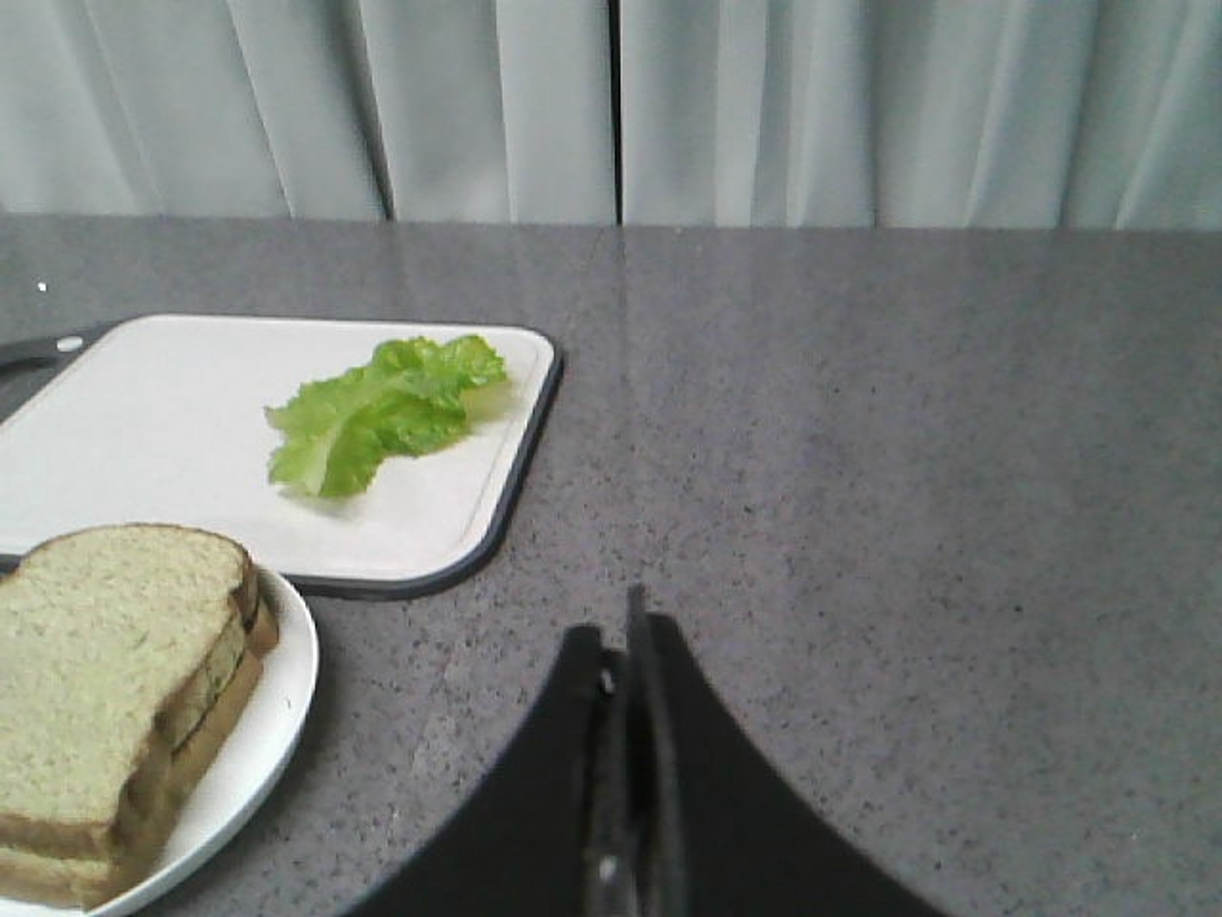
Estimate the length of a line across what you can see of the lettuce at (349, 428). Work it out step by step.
Physical size ~ 14.1 cm
Edges: (269, 471), (496, 352)
Size in pixels = sqrt((496 - 269)**2 + (471 - 352)**2) = 256 px
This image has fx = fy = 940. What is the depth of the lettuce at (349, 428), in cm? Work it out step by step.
Depth = focal length * physical size / size in pixels = 940 * 14.1 / 256 = 51.8 cm
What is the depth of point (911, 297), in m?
0.643
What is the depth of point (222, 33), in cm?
69.5
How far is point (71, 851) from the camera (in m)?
0.300
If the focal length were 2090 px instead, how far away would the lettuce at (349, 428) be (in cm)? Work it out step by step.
Depth = focal length * physical size / size in pixels = 2090 * 14.1 / 256 = 115.1 cm
